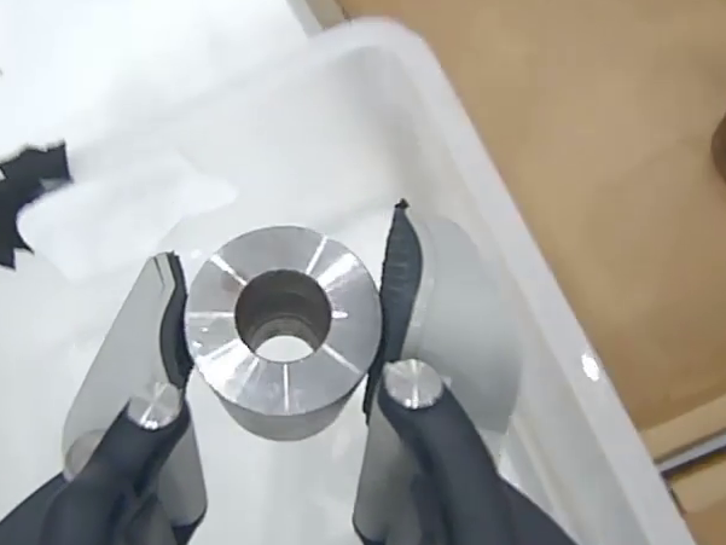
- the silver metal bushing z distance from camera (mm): 114
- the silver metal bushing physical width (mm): 37
